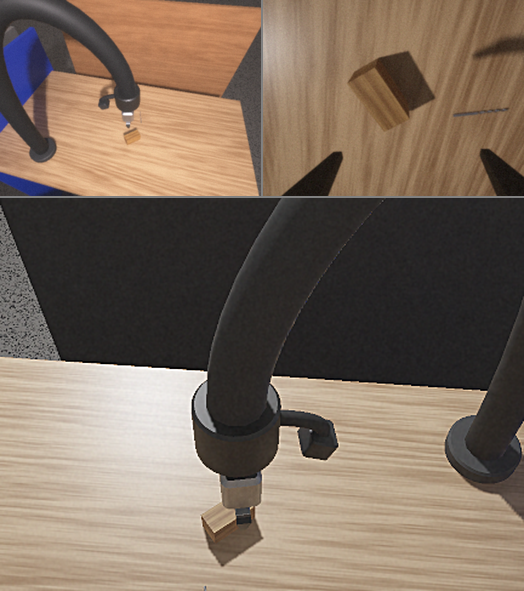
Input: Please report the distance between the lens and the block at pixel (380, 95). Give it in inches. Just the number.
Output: 6.6
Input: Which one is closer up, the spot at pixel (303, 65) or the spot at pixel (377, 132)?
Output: spot at pixel (303, 65)
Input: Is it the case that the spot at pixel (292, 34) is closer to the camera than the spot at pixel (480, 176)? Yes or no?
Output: Yes
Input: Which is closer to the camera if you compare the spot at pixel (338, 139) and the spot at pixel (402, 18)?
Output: spot at pixel (402, 18)
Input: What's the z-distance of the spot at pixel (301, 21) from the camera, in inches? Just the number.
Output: 6.7
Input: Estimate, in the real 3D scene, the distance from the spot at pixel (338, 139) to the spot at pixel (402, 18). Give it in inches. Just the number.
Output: 5.7
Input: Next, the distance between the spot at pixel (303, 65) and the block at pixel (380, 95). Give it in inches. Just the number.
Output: 3.1
